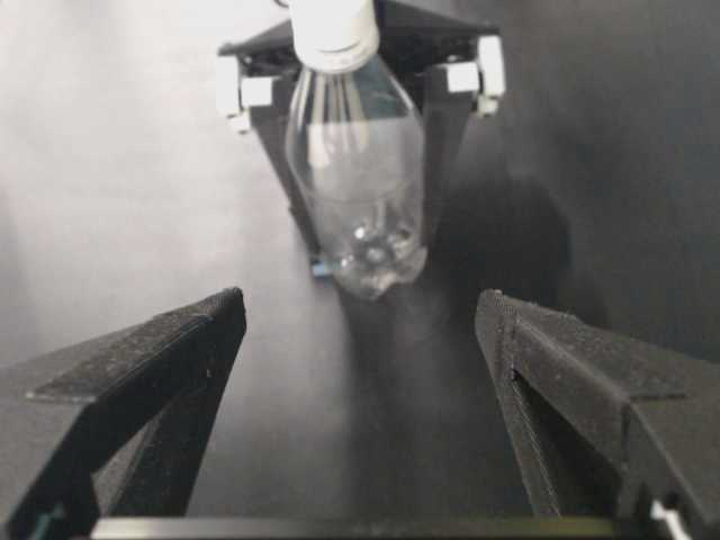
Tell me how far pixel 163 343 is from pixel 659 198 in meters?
0.420

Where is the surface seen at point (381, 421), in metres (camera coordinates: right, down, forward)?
(0.015, 0.079, 0.412)

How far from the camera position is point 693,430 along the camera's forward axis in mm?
81

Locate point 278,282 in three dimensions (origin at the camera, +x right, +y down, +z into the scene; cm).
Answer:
(-4.9, 0.1, 46.2)

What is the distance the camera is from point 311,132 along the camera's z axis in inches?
13.04

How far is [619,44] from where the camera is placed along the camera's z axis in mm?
527

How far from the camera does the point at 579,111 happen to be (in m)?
0.503

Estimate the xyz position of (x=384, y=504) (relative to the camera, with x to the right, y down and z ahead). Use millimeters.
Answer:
(15, 119, 390)

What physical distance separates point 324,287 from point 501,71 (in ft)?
0.540

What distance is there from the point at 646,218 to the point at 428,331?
15.6 cm

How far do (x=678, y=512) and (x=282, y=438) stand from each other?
35.0cm

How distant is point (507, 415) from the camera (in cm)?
13.9

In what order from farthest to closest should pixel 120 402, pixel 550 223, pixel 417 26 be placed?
pixel 550 223 > pixel 417 26 > pixel 120 402

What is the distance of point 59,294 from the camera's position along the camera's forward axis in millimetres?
475

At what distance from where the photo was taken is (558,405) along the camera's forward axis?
0.111 m

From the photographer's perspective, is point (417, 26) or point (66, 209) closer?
point (417, 26)

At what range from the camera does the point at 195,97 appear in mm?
544

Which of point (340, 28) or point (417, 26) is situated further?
point (417, 26)

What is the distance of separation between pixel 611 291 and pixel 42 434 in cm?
40.1

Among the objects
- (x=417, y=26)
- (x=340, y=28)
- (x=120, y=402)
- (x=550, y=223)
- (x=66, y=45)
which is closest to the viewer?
(x=120, y=402)

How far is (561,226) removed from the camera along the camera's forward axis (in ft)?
1.513

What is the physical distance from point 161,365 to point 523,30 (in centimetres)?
50.1

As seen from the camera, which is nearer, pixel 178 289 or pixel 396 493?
pixel 396 493
